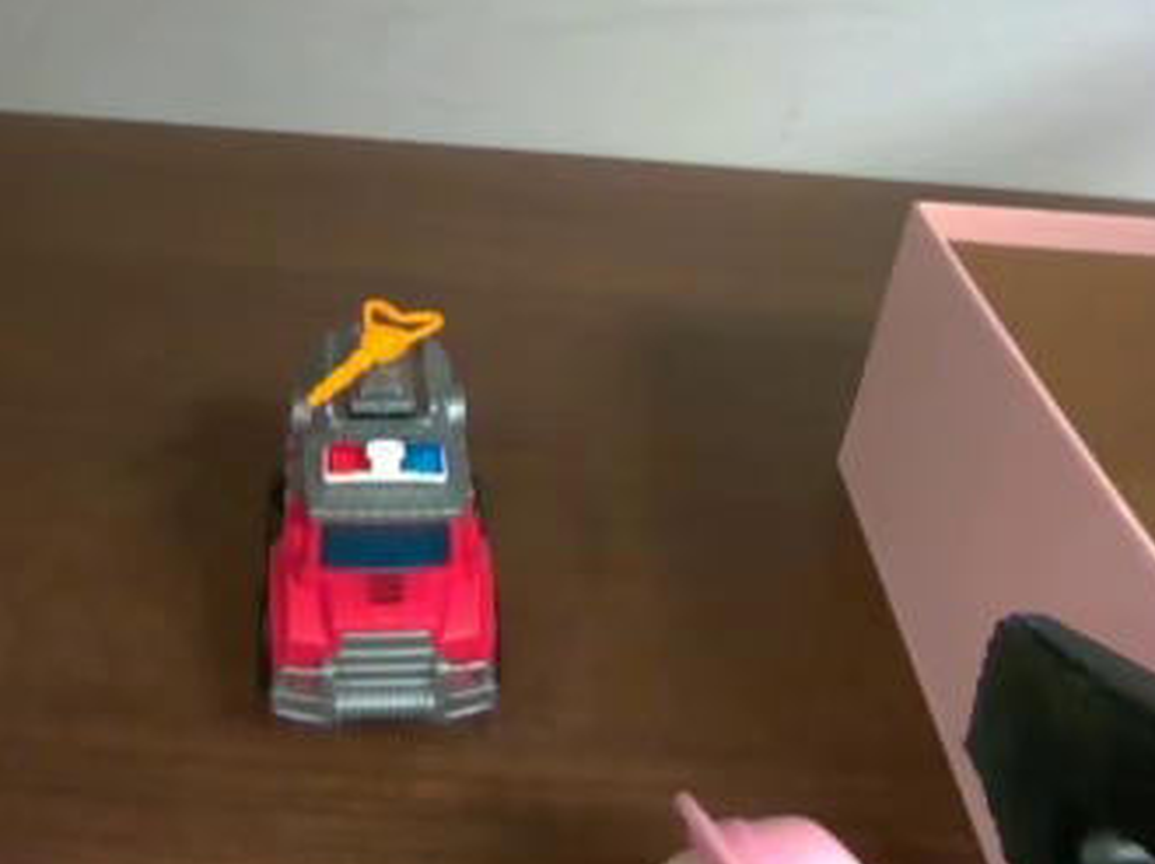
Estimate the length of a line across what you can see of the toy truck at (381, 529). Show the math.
True span ≈ 10.7 cm
Edge pixels: (381, 306), (381, 718)
Span in pixels = 718 - 306 = 412 px
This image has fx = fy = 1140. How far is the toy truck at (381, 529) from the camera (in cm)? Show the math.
Depth = focal length * true span / span in pixels = 1140 * 10.7 / 412 = 29.6 cm
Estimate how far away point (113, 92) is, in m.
0.641
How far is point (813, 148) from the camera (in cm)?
62.2
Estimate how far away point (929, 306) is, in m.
0.342
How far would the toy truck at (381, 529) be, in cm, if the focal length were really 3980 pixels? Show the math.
Depth = focal length * true span / span in pixels = 3980 * 10.7 / 412 = 103.4 cm
